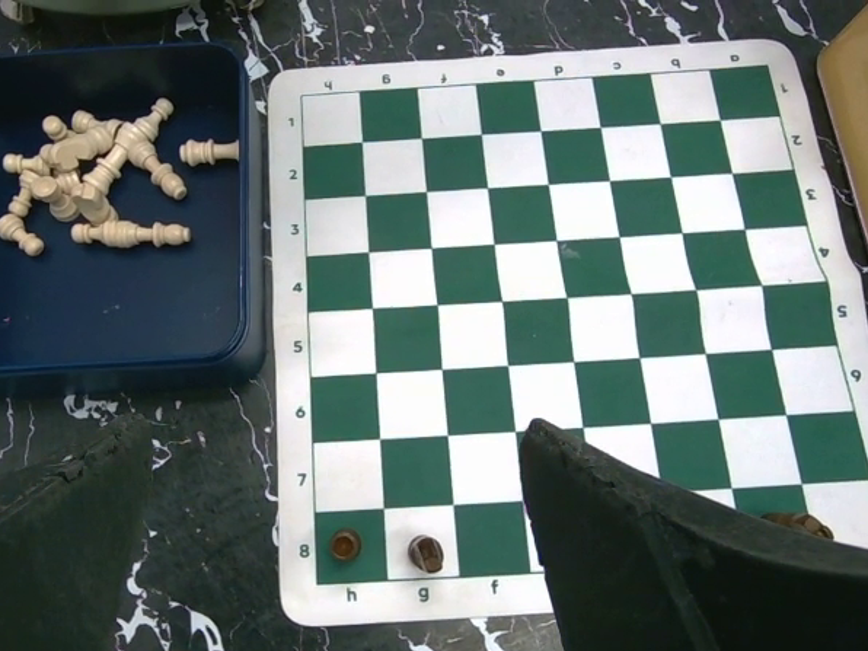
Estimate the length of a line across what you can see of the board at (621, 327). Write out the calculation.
Physical span ≈ 33.4 cm
Edges: (273, 350), (864, 312)
Apparent span = √((864 − 273)² + (350 − 312)²) = 592 px
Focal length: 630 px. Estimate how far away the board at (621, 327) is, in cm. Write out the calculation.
Distance = focal length × physical span / apparent span = 630 × 33.4 / 592 = 35.5 cm
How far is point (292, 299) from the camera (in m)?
0.365
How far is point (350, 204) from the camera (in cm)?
38.0
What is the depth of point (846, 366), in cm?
34.4
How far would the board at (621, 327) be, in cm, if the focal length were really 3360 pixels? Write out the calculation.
Distance = focal length × physical span / apparent span = 3360 × 33.4 / 592 = 189.6 cm
